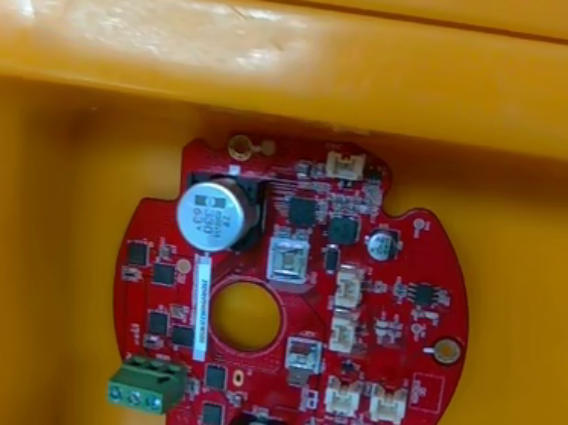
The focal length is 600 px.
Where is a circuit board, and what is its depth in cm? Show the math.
Location: (372, 333)
Edges: (117, 263), (465, 349)
Span in pixels = √((465 − 117)² + (349 − 263)²) = 358 px
True span ≈ 9.1 cm
Depth = focal length × true span / span in pixels = 600 × 9.1 / 358 = 15.3 cm
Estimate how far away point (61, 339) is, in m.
0.165
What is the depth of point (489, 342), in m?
0.156
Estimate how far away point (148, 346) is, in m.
0.161
